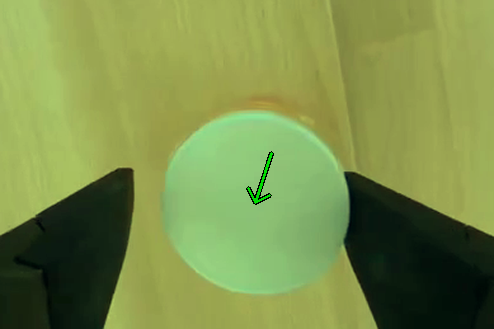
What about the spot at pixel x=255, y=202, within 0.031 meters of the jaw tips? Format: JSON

{"answer": true}

